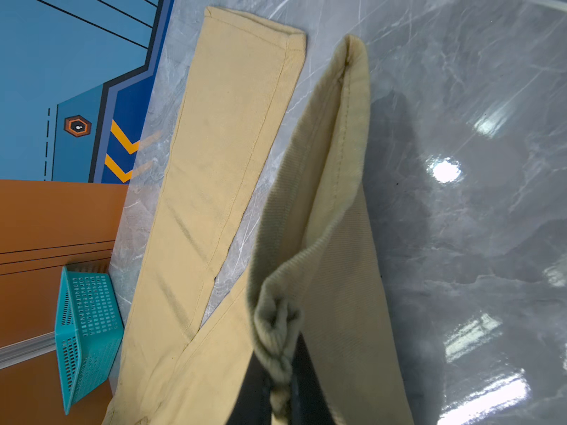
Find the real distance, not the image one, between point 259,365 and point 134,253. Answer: Estimated: 646 mm.
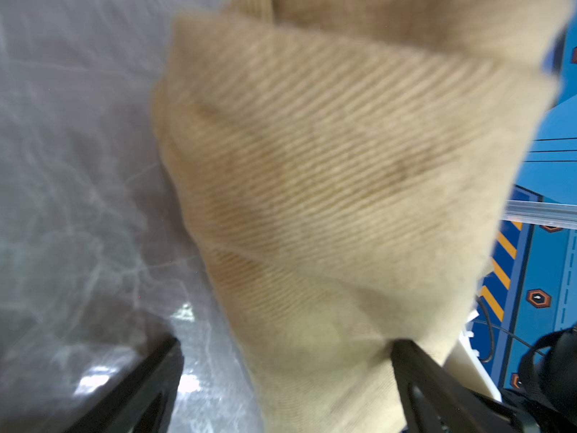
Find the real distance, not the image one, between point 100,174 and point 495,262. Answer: Estimated: 916 mm.
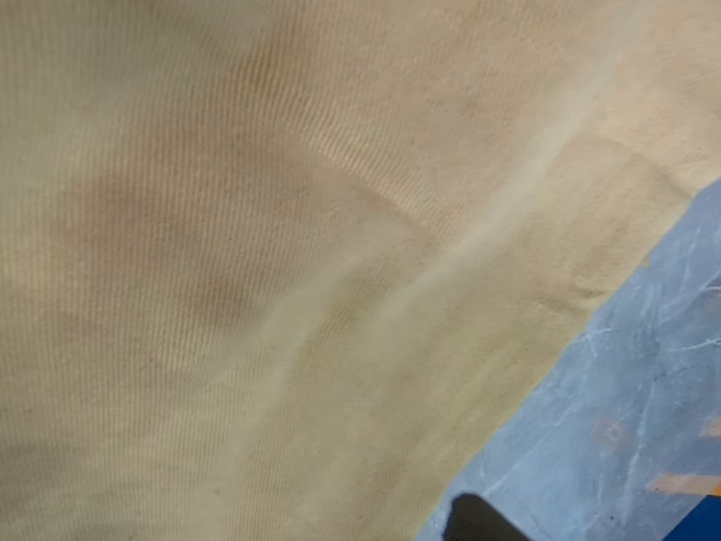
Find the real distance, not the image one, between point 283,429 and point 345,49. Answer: Estimated: 110 mm.
